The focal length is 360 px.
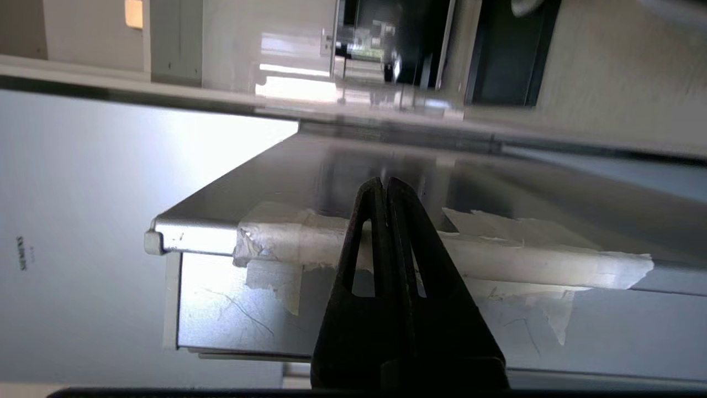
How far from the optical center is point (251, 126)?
66.2cm

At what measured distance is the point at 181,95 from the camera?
67.9 cm

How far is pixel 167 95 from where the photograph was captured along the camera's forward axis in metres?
0.67

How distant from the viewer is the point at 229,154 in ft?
2.21

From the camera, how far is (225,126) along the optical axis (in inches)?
25.97

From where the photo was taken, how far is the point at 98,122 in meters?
0.66

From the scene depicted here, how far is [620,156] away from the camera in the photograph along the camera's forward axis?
0.76 m

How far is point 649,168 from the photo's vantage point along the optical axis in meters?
0.75

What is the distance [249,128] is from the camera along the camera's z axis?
0.66 metres
